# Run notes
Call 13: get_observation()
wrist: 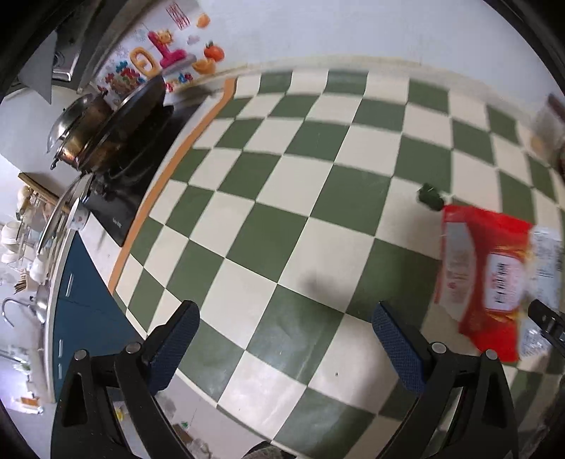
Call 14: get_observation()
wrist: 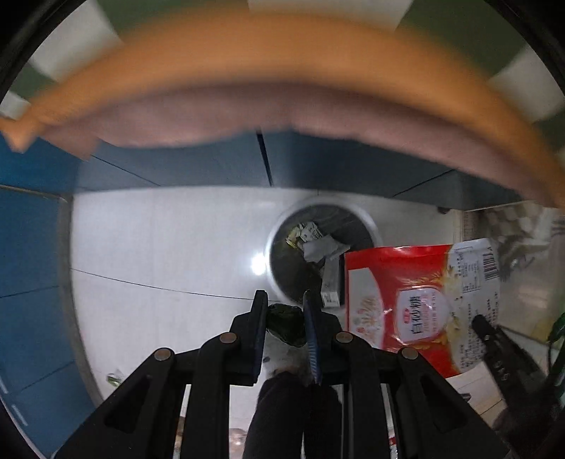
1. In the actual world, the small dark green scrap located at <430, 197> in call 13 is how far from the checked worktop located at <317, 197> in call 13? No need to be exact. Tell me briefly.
They're about 5 inches apart.
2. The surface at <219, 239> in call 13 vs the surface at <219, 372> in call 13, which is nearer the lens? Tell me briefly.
That's the surface at <219, 372> in call 13.
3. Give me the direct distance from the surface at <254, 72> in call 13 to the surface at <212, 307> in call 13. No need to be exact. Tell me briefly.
Somewhere around 19 inches.
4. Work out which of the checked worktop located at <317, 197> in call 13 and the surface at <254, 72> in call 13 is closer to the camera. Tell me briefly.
Pretty sure it's the checked worktop located at <317, 197> in call 13.
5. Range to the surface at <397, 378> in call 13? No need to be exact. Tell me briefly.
I'd estimate 6 inches.
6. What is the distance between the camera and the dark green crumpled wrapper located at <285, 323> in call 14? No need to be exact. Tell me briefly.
The depth is 5 inches.
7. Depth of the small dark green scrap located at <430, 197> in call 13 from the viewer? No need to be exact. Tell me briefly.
The camera is 8 inches from the small dark green scrap located at <430, 197> in call 13.
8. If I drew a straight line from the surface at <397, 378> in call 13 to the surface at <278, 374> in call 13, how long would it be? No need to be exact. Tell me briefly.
I'd say 4 inches.
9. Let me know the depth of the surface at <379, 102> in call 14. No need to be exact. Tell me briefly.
It's about 4 inches away.
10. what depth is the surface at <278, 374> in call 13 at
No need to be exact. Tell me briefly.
Around 7 inches.
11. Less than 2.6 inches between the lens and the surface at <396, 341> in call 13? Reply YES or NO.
NO
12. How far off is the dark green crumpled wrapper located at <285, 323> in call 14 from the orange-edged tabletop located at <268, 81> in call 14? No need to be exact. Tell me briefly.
Just about 5 inches.
